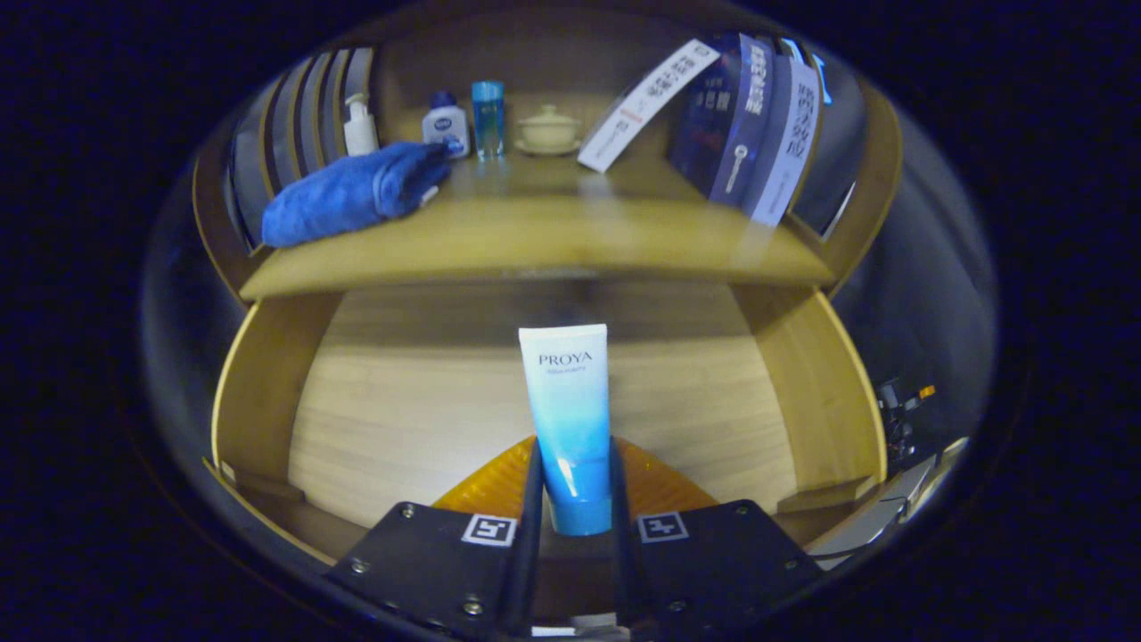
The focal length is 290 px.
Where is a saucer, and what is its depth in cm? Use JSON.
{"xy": [548, 151], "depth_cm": 28.0}
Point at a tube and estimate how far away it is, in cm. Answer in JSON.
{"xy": [566, 402], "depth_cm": 12.1}
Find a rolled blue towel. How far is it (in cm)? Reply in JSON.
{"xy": [352, 194], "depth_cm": 13.9}
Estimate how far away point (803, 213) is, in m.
0.20
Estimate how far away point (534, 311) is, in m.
0.28
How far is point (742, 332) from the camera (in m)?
0.27
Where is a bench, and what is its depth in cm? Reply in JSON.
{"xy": [535, 236], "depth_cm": 17.4}
